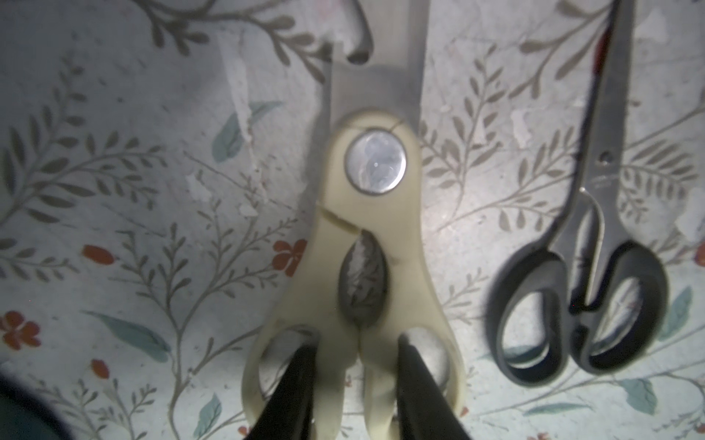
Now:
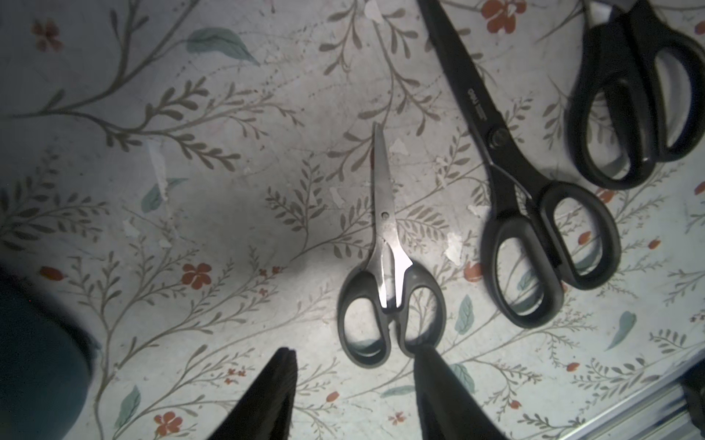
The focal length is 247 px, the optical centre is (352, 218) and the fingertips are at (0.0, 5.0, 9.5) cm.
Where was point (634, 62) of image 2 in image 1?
out of view
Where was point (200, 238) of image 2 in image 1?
[299, 201]
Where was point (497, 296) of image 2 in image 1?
out of view
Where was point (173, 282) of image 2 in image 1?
[260, 266]
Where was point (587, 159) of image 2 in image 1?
out of view
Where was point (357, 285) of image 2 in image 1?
[535, 274]
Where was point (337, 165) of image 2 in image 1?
[533, 68]
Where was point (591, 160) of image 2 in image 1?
out of view
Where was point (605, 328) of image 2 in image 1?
out of view
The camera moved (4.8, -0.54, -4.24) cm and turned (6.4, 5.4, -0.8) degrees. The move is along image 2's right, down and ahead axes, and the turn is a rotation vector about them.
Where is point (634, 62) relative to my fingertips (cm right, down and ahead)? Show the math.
In image 1: out of view, so can't triangulate
Depth by eye ≈ 10.6 cm
Right of the camera ≈ 12.2 cm
Down from the camera ≈ -6.3 cm
Offset = (right, down, depth) - fingertips = (12.2, -6.3, 10.6) - (0.0, 5.0, 9.5) = (12.2, -11.3, 1.1) cm
If I closed now, would that point be between the fingertips? no
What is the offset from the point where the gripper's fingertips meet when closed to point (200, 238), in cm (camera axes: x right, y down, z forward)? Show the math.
In image 1: (299, 201)
Lens distortion: small
Corrected for the turn = (299, 201) rotated by (-6.4, -5.4, 0.8) degrees = (274, 228)
Shift in x = 274 - 200 = 74 px
Pixels from centre = 274 - 352 = -78 px
Depth = (focal length · move right - pixels from centre · move ahead) / shift = (247 · 4.8 - (-78) · (-4.24)) / 74 = (1185.6 - 330.72) / 74 = 854.88 / 74 = 11.6 cm
Right of the camera = (x - centre x) · depth / focal length = (200 - 352) · 11.6 / 247 = -7.1 cm
Down from the camera = (y - centre y) · depth / focal length = (238 - 218) · 11.6 / 247 = 0.9 cm
Offset = (right, down, depth) - fingertips = (-7.1, 0.9, 11.6) - (0.0, 5.0, 9.5) = (-7.1, -4.1, 2.1) cm
If I closed now, would that point be between the fingertips? no
